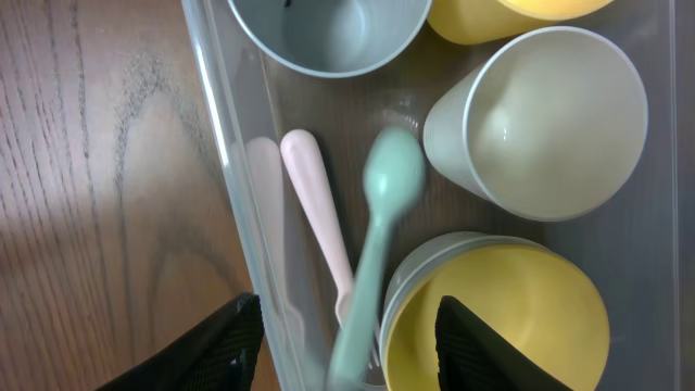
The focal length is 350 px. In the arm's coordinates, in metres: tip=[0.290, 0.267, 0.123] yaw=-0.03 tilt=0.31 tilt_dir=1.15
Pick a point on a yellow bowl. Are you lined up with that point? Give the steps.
Yellow bowl: at (525, 289)
Where the gripper would land: (320, 221)
Error right in the image ≈ 0.115 m
Error up in the image ≈ -0.035 m
Image right, in the arm's axes = (cos(yaw), sin(yaw)) = (cos(-0.03), sin(-0.03)) = (1.000, -0.030)
Image up, in the arm's axes = (-sin(yaw), cos(yaw)) = (0.030, 1.000)
Move = error right · image right + error up · image up = 0.115 · (1.000, -0.030) + (-0.035) · (0.030, 1.000) = (0.114, -0.038) m
Target = tip + move = (0.290, 0.267) + (0.114, -0.038) = (0.404, 0.229) m
Length of the move = √(0.114² + (-0.038)²) = 0.120 m
Lined up (within 0.02 m)? 0.120 ≥ 0.02, so no
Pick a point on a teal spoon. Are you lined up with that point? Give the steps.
Teal spoon: at (394, 167)
Where the gripper would land: (320, 221)
Error right in the image ≈ 0.045 m
Error up in the image ≈ 0.033 m
Image right, in the arm's axes = (cos(yaw), sin(yaw)) = (cos(-0.03), sin(-0.03)) = (1.000, -0.030)
Image up, in the arm's axes = (-sin(yaw), cos(yaw)) = (0.030, 1.000)
Move = error right · image right + error up · image up = 0.045 · (1.000, -0.030) + 0.033 · (0.030, 1.000) = (0.046, 0.032) m
Target = tip + move = (0.290, 0.267) + (0.046, 0.032) = (0.336, 0.299) m
Length of the move = √(0.046² + 0.032²) = 0.056 m
Lined up (within 0.02 m)? 0.056 ≥ 0.02, so no
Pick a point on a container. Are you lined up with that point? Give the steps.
Container: at (626, 242)
Where the gripper would land: (320, 221)
Error right in the image ≈ 0.219 m
Error up in the image ≈ -0.021 m
Image right, in the arm's axes = (cos(yaw), sin(yaw)) = (cos(-0.03), sin(-0.03)) = (1.000, -0.030)
Image up, in the arm's axes = (-sin(yaw), cos(yaw)) = (0.030, 1.000)
Move = error right · image right + error up · image up = 0.219 · (1.000, -0.030) + (-0.021) · (0.030, 1.000) = (0.218, -0.028) m
Target = tip + move = (0.290, 0.267) + (0.218, -0.028) = (0.508, 0.239) m
Length of the move = √(0.218² + (-0.028)²) = 0.220 m
Lined up (within 0.02 m)? 0.220 ≥ 0.02, so no
